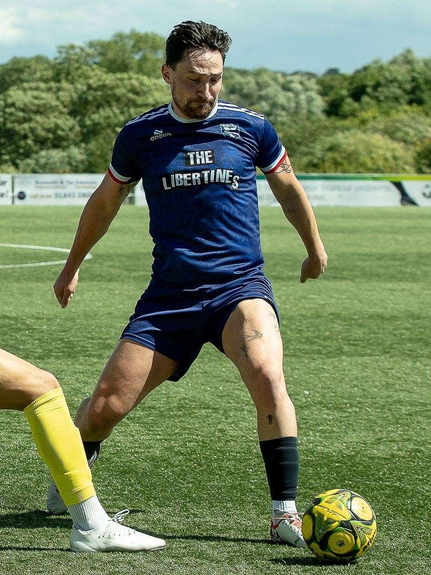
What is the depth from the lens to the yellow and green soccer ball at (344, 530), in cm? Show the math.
Edge pixels: (301, 525), (377, 525)
True size parallel to the image plane: about 28.7 cm
Apparent size = 377 - 301 = 76 px
Focal length: about 1040 px
Depth = focal length * true size / apparent size = 1040 * 28.7 / 76 = 392.7 cm
